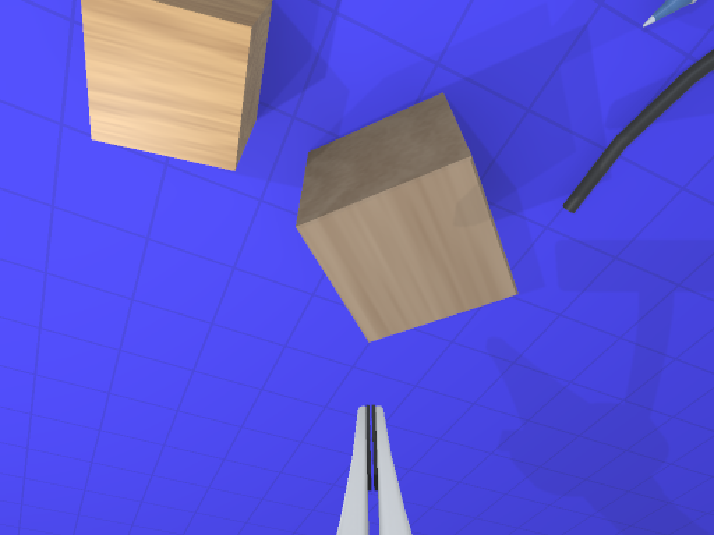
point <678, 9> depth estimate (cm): 17
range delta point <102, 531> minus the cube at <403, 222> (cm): 26
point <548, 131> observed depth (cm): 21
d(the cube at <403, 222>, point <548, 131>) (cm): 9
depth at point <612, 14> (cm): 18
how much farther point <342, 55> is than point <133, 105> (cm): 4
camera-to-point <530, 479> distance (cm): 38
